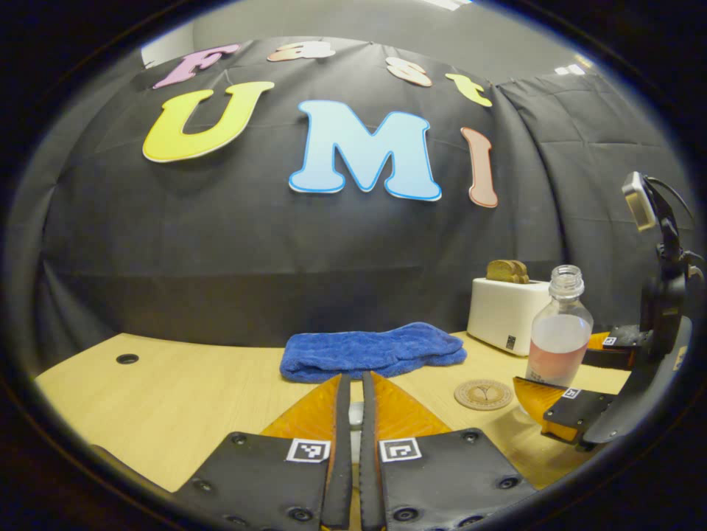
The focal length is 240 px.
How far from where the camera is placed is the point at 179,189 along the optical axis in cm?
40.4

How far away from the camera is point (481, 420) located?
203 millimetres

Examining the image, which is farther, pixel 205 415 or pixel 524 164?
pixel 524 164

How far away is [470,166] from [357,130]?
0.36m

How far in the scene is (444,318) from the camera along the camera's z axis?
584 millimetres

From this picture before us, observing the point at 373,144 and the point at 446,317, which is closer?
the point at 373,144

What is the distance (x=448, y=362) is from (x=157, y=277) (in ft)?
2.14

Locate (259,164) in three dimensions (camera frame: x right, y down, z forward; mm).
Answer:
(-214, -262, 462)

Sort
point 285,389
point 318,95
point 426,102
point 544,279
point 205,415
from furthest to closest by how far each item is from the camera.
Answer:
point 544,279 → point 426,102 → point 318,95 → point 285,389 → point 205,415

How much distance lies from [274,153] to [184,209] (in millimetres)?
251

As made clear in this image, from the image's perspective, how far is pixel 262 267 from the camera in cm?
47.1

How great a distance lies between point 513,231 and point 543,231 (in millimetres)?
158

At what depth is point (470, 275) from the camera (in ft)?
1.96

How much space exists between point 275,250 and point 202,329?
27.5 centimetres

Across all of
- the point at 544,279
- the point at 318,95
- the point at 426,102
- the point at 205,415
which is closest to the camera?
the point at 205,415

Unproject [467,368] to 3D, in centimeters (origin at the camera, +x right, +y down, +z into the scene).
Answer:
(21.6, 21.9, 36.8)

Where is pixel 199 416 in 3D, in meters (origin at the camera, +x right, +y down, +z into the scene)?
(-0.201, 0.220, 0.194)

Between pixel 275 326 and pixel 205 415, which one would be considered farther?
pixel 275 326

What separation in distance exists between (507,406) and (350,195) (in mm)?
549

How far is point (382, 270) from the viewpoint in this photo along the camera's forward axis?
537mm

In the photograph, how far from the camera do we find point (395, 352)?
41.1 centimetres

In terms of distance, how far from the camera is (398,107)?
0.55m

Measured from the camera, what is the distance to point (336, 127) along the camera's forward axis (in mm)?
506
